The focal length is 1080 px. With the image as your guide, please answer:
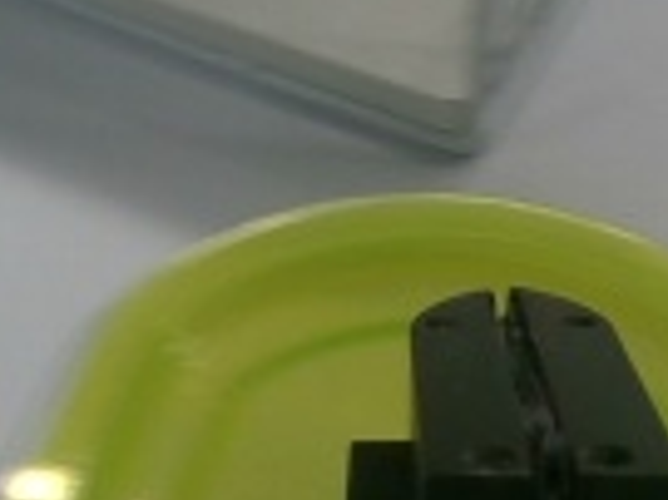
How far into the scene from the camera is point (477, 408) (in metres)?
0.086

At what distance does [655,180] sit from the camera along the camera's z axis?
0.760 feet

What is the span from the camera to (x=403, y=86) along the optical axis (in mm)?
232

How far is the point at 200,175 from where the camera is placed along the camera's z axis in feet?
0.786

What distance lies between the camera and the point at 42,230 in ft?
0.766

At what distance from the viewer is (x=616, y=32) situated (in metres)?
0.258

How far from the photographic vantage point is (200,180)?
0.239m
